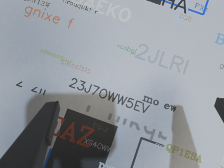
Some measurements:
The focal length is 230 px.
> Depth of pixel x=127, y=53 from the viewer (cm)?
16.7
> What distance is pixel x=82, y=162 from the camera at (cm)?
15.8
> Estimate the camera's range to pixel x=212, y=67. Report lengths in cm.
16.8
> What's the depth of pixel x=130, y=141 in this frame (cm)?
16.0
